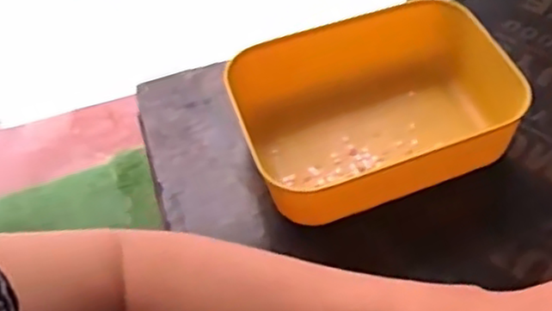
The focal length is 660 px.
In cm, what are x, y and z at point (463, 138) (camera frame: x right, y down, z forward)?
(12.0, -1.1, 40.9)

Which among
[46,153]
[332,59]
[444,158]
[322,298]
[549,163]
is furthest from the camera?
[46,153]

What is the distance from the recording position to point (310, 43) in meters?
0.485

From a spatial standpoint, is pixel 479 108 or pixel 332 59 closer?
pixel 479 108

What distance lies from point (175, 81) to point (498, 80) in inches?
10.21

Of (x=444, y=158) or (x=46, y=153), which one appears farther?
(x=46, y=153)

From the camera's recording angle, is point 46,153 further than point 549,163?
Yes

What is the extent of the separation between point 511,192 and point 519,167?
0.079 feet

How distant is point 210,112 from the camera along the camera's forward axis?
51.9 centimetres

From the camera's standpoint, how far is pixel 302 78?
0.500 m

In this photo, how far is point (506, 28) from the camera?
55.1 cm

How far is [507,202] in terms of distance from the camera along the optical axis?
1.435 feet

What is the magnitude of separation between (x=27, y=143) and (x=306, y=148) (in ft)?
4.481

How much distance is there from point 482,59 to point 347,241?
0.159 metres

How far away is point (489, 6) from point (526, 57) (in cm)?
7.4

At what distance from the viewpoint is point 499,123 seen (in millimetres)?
405

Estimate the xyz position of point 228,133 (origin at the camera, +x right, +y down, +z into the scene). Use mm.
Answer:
(-34, -17, 505)

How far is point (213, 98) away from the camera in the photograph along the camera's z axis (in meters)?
0.520

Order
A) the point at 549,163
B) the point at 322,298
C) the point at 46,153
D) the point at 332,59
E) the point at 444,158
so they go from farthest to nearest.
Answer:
the point at 46,153 → the point at 332,59 → the point at 549,163 → the point at 444,158 → the point at 322,298

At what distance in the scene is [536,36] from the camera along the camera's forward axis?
0.540m

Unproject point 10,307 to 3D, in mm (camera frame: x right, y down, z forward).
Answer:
(-106, 61, 292)

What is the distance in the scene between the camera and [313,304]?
1.066ft

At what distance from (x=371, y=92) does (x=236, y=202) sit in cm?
13.2
